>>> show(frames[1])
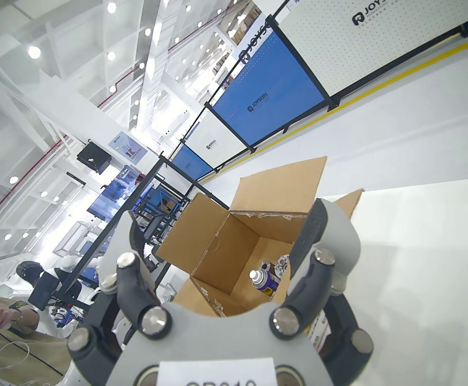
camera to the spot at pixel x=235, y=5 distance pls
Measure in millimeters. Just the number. 5079
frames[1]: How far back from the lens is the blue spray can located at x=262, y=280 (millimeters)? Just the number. 366
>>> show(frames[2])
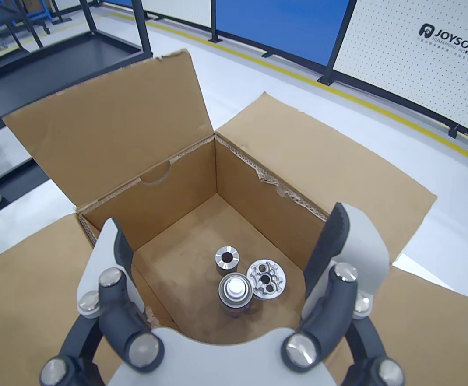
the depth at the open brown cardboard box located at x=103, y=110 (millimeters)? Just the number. 230
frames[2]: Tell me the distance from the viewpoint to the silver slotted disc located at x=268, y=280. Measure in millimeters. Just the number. 306
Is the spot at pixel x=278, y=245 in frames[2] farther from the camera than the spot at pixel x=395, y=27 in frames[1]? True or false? false
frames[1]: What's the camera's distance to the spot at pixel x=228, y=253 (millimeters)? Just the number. 542
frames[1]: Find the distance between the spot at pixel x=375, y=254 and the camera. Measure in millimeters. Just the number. 325
